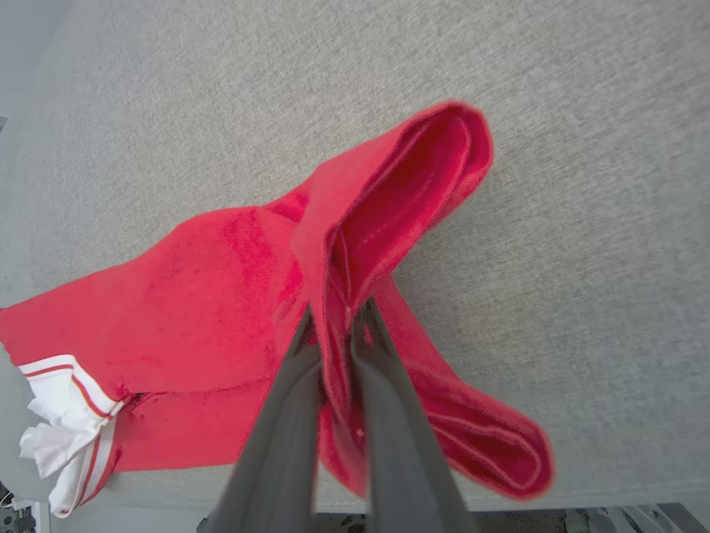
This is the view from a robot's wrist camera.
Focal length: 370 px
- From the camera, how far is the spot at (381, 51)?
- 0.155 meters
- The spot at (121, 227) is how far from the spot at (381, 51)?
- 0.211 meters
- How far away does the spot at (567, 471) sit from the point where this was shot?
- 0.138 meters
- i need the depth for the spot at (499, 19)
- 0.135 meters
